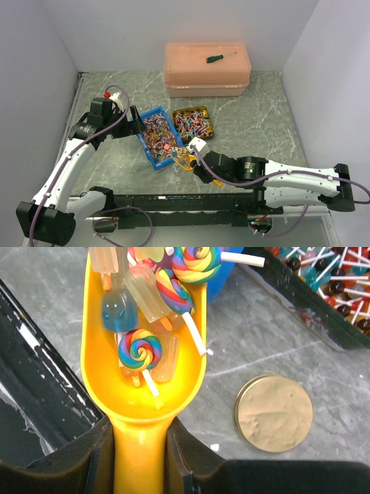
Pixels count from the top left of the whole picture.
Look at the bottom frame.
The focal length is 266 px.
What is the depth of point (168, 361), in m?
0.14
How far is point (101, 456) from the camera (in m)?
0.09
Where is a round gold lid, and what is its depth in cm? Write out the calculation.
Location: (273, 413)
Endpoints: (235, 400), (311, 427)
Size in the image = sqrt((311 - 235)^2 + (427 - 400)^2) = 81 px
Actual size: about 8.6 cm
Distance = focal length * actual size / size in the image = 266 * 8.6 / 81 = 28.2 cm
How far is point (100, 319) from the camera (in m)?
0.14
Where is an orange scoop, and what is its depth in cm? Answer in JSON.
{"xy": [133, 394], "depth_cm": 13.5}
